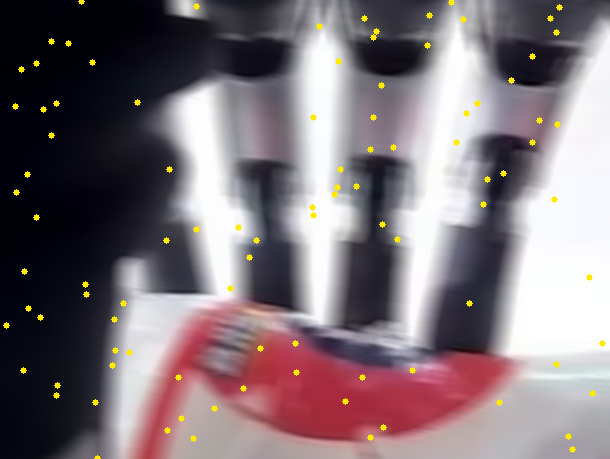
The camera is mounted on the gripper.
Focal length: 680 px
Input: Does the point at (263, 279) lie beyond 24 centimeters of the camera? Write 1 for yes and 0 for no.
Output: 0
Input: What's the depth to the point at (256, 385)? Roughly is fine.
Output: about 10 centimeters
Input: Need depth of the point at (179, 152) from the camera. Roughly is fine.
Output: about 6 centimeters
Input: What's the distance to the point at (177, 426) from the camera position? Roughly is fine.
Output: about 9 centimeters
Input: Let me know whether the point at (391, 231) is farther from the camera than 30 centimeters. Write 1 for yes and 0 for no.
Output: 0
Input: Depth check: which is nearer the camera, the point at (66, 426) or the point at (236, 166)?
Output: the point at (66, 426)
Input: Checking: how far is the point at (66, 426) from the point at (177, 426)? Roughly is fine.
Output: about 3 centimeters
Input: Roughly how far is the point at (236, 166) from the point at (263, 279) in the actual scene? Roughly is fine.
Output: about 3 centimeters
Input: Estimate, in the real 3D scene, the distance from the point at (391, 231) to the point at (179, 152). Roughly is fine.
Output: about 10 centimeters
